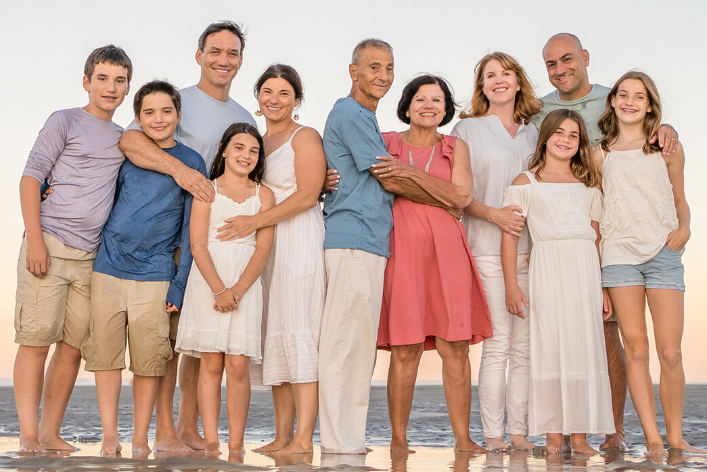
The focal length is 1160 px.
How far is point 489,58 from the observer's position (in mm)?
6691

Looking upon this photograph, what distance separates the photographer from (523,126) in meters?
6.88

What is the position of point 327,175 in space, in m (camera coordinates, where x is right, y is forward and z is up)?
(-0.14, 6.13, 0.32)

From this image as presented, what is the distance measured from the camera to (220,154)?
6.04 m

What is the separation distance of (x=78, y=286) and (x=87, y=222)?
0.34m

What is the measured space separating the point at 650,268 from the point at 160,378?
2651mm

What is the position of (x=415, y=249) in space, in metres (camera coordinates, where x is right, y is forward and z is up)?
(0.34, 6.32, -0.08)

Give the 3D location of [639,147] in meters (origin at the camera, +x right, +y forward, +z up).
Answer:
(1.54, 6.29, 0.47)

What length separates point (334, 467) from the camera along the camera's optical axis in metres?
5.12

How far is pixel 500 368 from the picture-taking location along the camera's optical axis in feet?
21.3

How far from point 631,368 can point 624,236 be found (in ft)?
2.27

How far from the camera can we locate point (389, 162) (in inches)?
239

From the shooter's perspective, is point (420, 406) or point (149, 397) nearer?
point (149, 397)

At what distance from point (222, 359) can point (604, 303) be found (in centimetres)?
214

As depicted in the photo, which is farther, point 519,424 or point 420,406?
point 420,406

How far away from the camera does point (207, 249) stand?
5.90m

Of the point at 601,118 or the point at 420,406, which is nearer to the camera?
the point at 601,118

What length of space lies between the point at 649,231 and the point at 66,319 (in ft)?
10.1

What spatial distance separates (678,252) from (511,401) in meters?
1.23

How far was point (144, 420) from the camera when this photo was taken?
592cm

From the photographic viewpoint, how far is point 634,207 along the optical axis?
242 inches
